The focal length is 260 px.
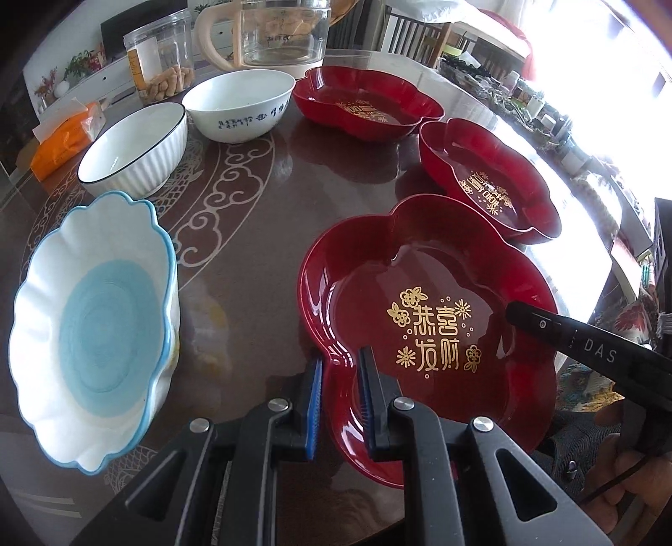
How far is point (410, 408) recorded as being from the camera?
74mm

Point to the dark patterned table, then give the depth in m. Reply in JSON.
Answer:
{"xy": [252, 235], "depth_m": 0.175}

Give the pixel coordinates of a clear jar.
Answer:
[160,66]

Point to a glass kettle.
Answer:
[282, 29]

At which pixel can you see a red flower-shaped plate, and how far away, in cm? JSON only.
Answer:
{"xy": [428, 303], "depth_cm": 16.4}

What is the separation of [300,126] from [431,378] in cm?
26.8

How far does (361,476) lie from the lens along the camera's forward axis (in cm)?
12.3

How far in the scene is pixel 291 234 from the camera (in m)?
0.18

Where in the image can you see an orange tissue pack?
(62, 134)

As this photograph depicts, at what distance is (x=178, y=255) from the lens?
0.16m

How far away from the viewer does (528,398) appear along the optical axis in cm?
12.9

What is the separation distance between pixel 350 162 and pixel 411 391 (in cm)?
19.9

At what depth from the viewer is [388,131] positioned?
206 mm

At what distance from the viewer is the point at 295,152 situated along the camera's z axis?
218 mm

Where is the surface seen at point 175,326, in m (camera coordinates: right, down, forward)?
(-0.080, 0.018, 0.107)

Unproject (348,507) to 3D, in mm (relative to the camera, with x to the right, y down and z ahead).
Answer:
(5, 130, 113)

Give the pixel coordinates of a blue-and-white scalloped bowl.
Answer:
(92, 327)

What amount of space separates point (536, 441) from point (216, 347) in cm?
20.9

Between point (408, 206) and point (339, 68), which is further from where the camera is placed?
point (339, 68)

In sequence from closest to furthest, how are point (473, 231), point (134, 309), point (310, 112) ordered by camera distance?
point (134, 309) < point (473, 231) < point (310, 112)

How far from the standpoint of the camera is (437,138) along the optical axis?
0.23m

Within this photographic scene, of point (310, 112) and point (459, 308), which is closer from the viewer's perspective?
point (459, 308)

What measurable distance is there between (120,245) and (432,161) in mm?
257
